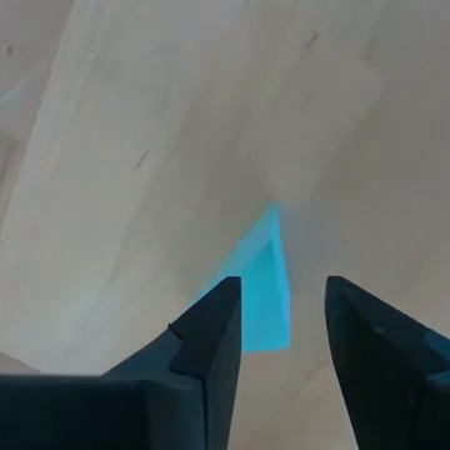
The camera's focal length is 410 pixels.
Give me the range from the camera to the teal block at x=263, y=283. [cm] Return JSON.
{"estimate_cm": 16}
